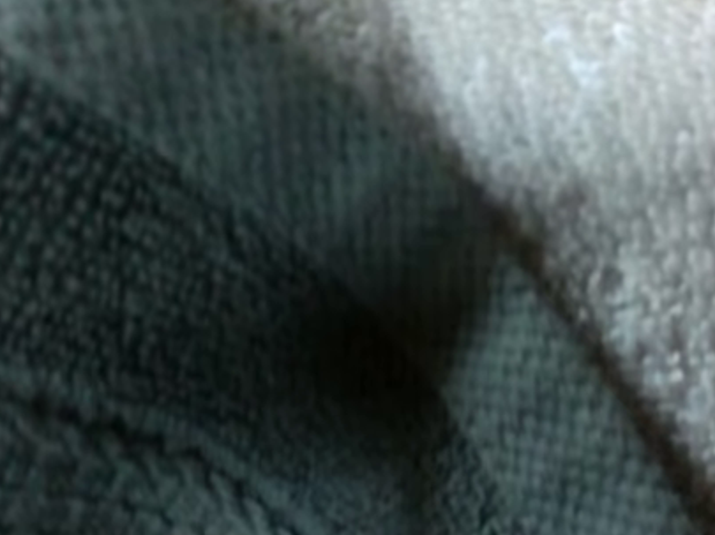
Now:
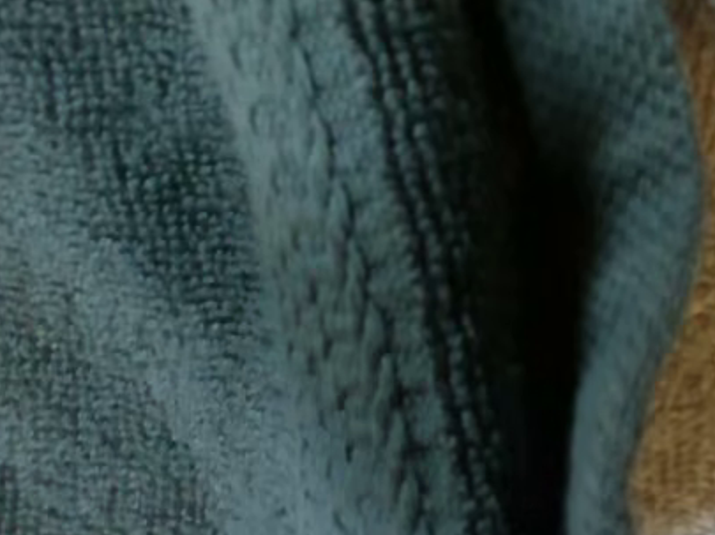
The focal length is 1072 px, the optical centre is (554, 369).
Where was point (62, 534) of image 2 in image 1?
out of view
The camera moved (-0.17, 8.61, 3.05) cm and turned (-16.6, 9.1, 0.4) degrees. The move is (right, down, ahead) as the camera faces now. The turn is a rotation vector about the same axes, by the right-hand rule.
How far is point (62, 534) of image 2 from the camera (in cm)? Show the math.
In image 1: out of view, so can't triangulate
Depth by eye ~ 17.4 cm
